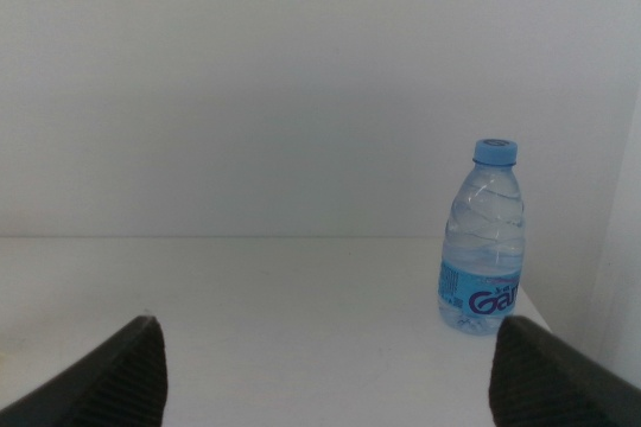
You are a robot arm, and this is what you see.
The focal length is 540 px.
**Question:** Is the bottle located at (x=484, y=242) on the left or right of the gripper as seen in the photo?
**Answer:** Right.

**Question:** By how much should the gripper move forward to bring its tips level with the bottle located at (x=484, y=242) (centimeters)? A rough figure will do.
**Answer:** 30 cm.

